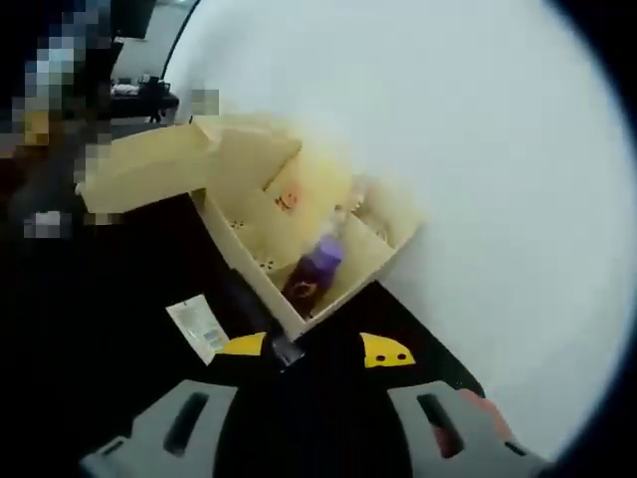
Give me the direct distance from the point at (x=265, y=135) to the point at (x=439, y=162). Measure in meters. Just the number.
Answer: 0.255
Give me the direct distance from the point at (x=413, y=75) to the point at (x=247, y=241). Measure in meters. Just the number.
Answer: 0.377
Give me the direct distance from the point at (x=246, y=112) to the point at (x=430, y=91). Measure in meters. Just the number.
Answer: 0.498
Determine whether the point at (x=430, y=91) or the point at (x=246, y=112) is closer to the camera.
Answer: point at (x=430, y=91)
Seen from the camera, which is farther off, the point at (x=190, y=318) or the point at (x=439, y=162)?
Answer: point at (x=439, y=162)
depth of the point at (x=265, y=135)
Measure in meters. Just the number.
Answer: 0.256
